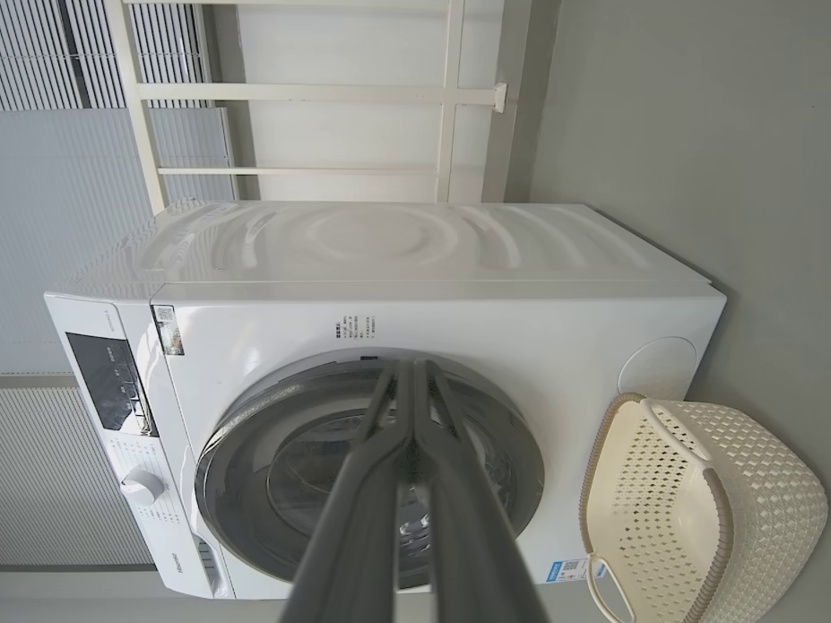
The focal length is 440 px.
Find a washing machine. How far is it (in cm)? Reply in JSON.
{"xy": [238, 319], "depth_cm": 46.7}
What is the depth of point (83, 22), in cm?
102.7
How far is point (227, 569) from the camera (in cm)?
65.1
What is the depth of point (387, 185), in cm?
119.0
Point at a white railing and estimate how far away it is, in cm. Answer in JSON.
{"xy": [445, 95], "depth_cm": 106.0}
